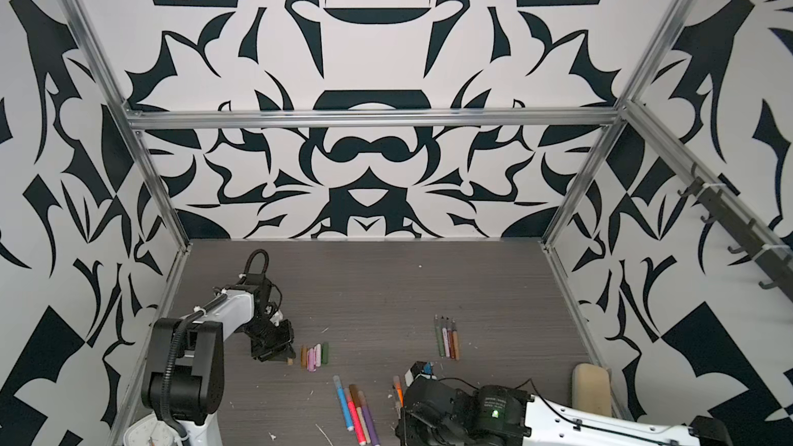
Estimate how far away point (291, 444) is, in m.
0.85
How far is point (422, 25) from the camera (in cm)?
80.8
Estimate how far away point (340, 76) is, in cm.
89.2
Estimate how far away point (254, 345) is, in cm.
88.9
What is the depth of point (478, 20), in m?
0.80
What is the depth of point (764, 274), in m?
0.60
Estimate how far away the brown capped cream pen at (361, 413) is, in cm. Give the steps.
Actual size ≈ 13.4 cm
Edges: (352, 384), (370, 442)
Apparent size = √((370 − 352)² + (442 − 384)²) = 61 px
Focal length ≈ 390 px
Distance = focal length × actual size ÷ apparent size = 390 × 13.4 ÷ 61 = 85.7 cm
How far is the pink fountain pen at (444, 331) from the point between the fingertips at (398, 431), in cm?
34.6
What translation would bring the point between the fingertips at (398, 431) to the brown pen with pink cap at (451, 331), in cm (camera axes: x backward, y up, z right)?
-27.5, 15.5, 17.2
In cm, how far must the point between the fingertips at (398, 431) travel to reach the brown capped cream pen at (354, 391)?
19.0
